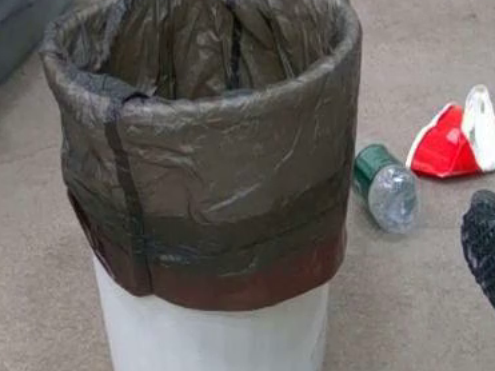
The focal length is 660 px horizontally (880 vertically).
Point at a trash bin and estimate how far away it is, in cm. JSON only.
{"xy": [210, 199], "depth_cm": 43.5}
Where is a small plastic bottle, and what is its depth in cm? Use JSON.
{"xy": [386, 186], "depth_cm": 78.3}
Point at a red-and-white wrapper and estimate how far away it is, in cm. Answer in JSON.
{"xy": [459, 138], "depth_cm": 87.7}
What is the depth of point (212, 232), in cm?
44.6
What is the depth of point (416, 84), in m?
1.108
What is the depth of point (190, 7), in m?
0.636
